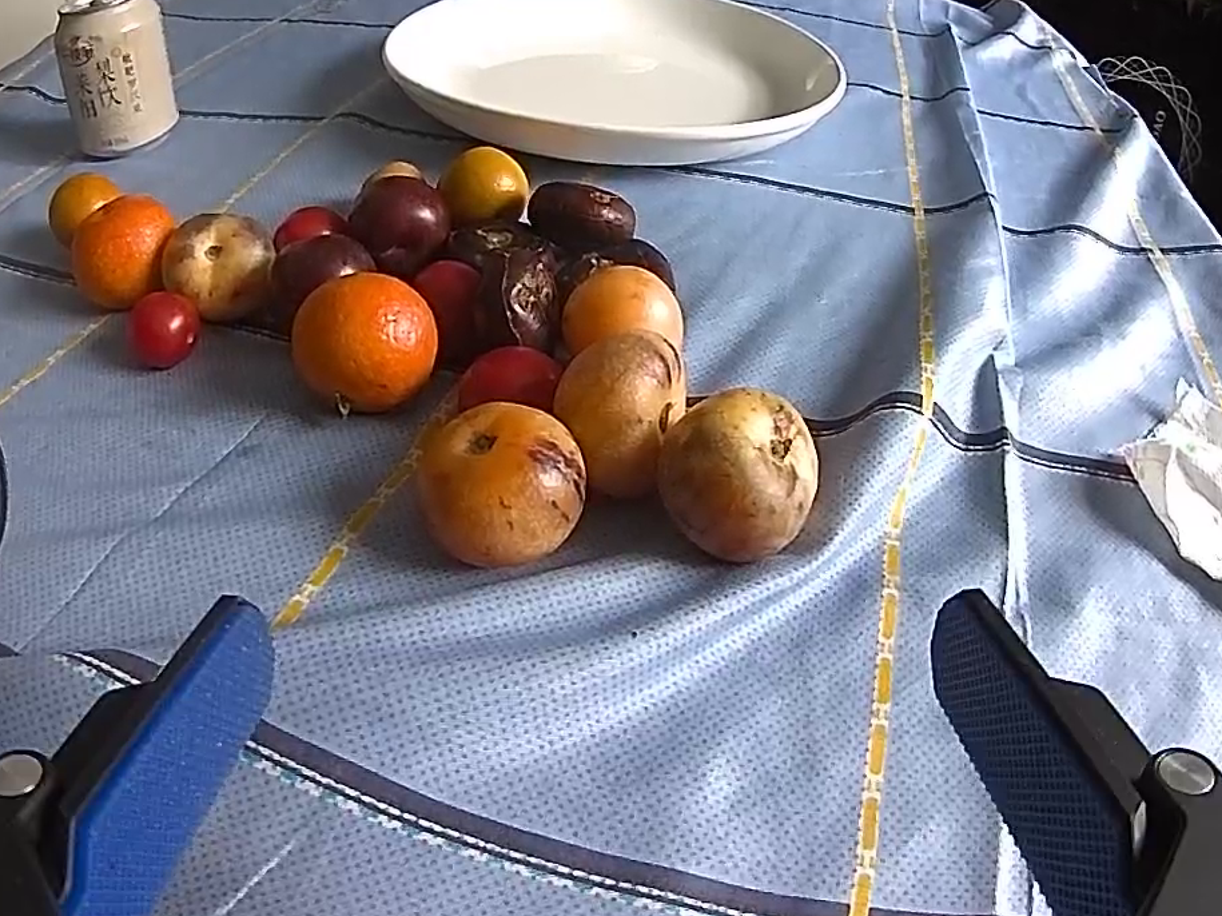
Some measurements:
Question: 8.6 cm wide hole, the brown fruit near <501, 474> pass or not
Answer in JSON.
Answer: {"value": true}

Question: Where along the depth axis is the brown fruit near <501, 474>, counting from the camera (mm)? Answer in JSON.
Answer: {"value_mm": 196}

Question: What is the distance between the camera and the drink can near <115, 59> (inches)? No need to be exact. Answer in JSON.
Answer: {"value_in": 14}

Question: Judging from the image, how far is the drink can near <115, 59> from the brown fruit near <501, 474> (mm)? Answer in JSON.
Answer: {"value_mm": 340}

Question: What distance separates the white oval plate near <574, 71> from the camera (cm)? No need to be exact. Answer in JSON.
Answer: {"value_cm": 47}

